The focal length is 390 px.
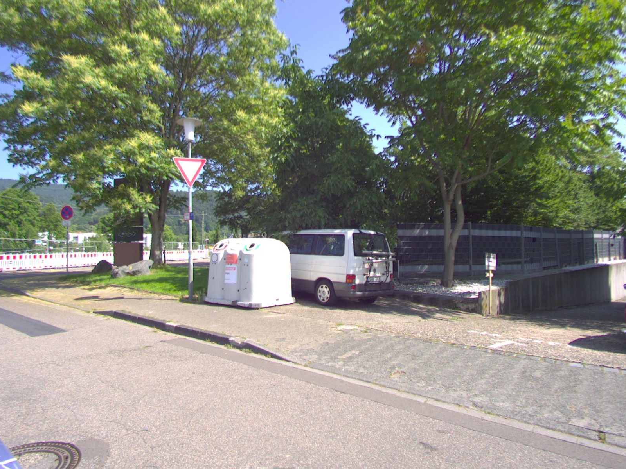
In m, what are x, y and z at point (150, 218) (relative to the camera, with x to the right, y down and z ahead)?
(-7.01, -0.67, 16.34)

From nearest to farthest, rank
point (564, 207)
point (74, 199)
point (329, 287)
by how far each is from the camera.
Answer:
1. point (329, 287)
2. point (74, 199)
3. point (564, 207)

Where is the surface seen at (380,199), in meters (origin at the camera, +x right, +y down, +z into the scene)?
(1.78, -0.92, 10.48)

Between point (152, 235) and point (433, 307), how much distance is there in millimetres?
11634

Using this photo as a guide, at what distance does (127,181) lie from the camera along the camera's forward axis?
14.8 meters

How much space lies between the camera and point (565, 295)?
1659cm

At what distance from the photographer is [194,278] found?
44.5 feet

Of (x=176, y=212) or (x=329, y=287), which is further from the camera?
(x=176, y=212)

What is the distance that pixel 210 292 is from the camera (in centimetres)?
1083

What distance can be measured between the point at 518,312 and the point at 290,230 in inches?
300

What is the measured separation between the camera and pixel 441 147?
10371 mm

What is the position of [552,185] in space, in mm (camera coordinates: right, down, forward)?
(15033, -3026, 25766)

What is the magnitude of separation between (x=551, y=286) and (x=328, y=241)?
1032cm

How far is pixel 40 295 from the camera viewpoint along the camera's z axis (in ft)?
38.2

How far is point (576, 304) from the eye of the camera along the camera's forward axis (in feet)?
58.0

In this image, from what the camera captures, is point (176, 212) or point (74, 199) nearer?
point (74, 199)

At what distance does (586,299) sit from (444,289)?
11296 mm

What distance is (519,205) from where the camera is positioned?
2401 centimetres

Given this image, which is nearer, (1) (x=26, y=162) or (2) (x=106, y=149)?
(2) (x=106, y=149)

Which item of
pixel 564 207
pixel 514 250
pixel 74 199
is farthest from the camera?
pixel 564 207

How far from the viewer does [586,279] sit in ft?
63.5

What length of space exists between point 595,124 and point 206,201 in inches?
605

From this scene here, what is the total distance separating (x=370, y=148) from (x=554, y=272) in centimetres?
1149
